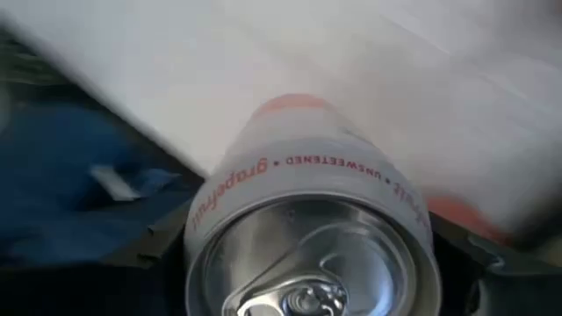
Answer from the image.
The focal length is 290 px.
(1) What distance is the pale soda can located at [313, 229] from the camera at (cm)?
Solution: 6.4
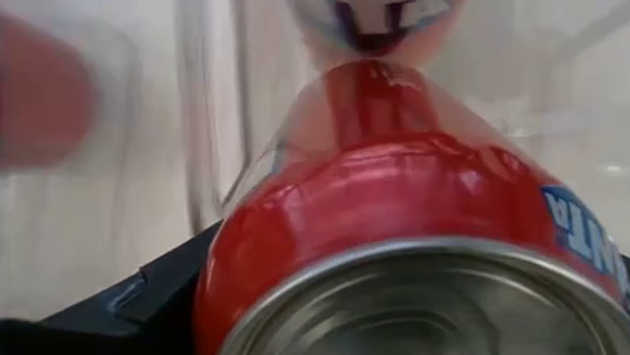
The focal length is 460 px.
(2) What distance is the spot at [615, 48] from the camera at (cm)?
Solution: 19.7
